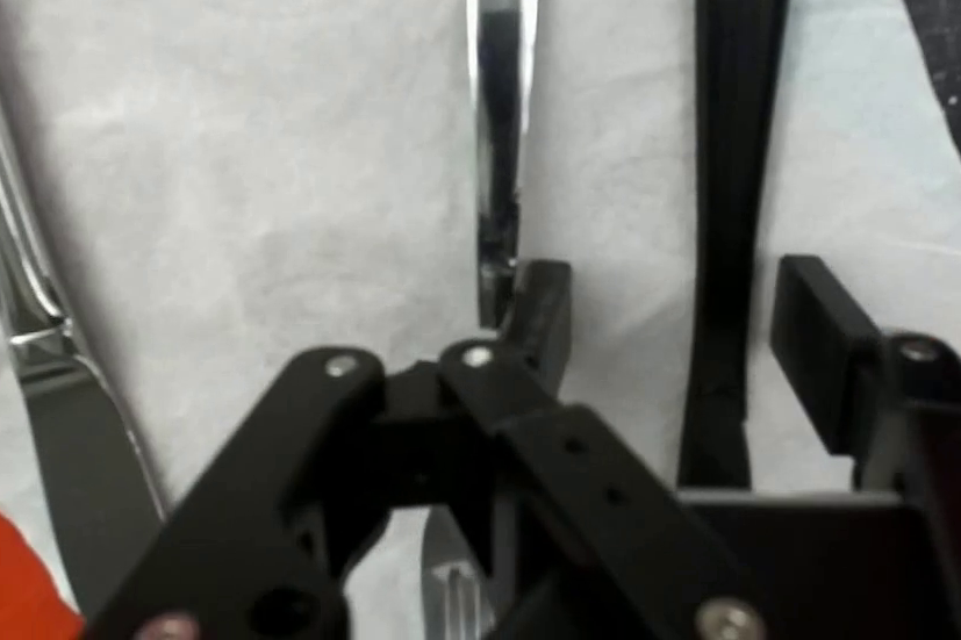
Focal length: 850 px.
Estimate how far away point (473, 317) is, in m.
0.16
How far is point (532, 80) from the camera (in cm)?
15.3
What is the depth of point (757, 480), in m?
0.18
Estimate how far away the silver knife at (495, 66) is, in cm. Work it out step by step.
Actual size ≈ 1.1 cm
Edges: (470, 66), (532, 66)
Size in the image = 532 − 470 = 62 px
Depth = focal length × actual size / size in the image = 850 × 1.1 / 62 = 15.1 cm
